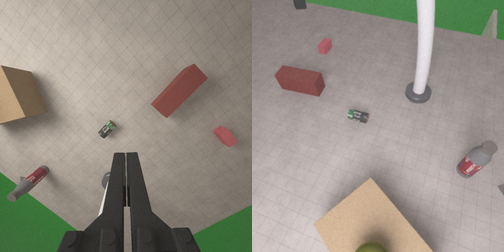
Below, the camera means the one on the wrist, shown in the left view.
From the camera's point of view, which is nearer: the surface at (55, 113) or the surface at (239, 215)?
the surface at (55, 113)

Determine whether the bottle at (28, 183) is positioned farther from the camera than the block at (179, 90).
yes

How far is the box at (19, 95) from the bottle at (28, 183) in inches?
roughly 11.8 inches

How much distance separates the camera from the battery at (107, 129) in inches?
roughly 15.6 inches

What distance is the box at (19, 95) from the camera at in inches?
roughly 13.0 inches

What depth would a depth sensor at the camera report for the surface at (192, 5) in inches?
roughly 12.5 inches

